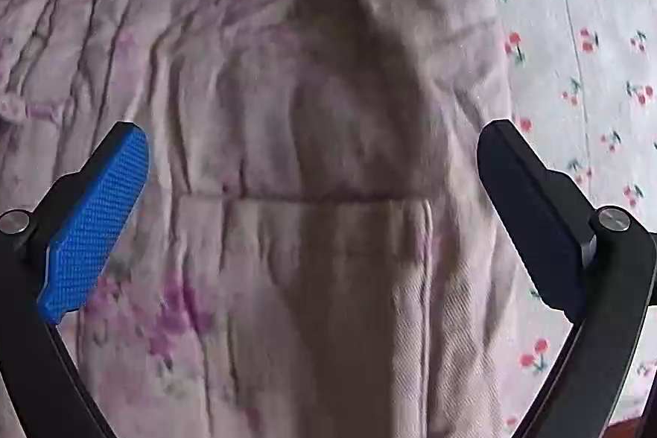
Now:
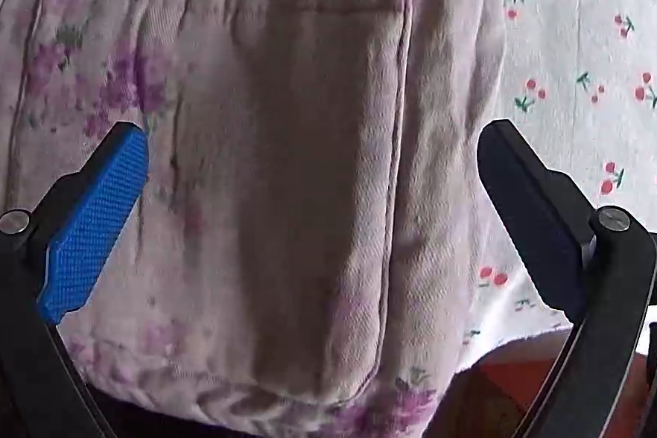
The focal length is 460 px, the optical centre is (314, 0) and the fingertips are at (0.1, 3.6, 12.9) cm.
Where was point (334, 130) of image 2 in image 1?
[370, 356]
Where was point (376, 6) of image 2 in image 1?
[398, 256]
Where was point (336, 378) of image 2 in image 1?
out of view
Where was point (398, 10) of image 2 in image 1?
[418, 259]
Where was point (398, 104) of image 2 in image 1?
[423, 336]
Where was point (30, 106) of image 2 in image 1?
[91, 326]
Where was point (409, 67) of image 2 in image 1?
[431, 304]
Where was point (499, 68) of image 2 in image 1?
[512, 282]
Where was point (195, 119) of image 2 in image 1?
[247, 339]
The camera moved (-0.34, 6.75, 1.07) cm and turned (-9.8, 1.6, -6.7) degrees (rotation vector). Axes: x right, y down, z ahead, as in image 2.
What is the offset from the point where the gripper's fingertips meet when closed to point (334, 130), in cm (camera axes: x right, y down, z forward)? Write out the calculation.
Same point in image 1: (370, 356)
Lens distortion: too large to triangulate
Depth ~ 14.2 cm
Right of the camera = (x - centre x) * depth / focal length = (334 - 314) * 14.2 / 460 = 0.6 cm
Down from the camera = (y - centre y) * depth / focal length = (130 - 0) * 14.2 / 460 = 4.0 cm
Offset = (right, down, depth) - fingertips = (0.6, 4.0, 14.2) - (0.1, 3.6, 12.9) = (0.5, 0.4, 1.3) cm
Between the fingers? maybe
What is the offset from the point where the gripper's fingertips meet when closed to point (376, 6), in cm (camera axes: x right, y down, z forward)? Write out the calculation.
Same point in image 1: (398, 256)
Lens distortion: too large to triangulate
Depth ~ 15.1 cm
Right of the camera = (x - centre x) * depth / focal length = (376 - 314) * 15.1 / 460 = 2.0 cm
Down from the camera = (y - centre y) * depth / focal length = (6 - 0) * 15.1 / 460 = 0.2 cm
Offset = (right, down, depth) - fingertips = (2.0, 0.2, 15.1) - (0.1, 3.6, 12.9) = (1.9, -3.4, 2.2) cm
Between the fingers? no
